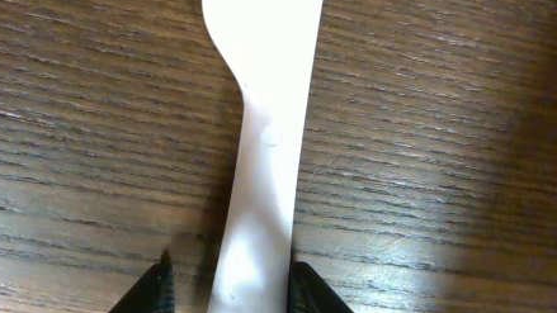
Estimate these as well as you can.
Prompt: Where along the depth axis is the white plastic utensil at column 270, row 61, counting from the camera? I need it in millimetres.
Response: Estimated at 82mm.

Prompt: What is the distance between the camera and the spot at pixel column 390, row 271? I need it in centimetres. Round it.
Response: About 10cm.

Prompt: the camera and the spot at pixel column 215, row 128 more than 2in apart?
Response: yes

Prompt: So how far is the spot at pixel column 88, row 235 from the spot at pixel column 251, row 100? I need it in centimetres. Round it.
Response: Roughly 5cm in a straight line.

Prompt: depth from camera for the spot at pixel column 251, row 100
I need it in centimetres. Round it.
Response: Roughly 8cm.

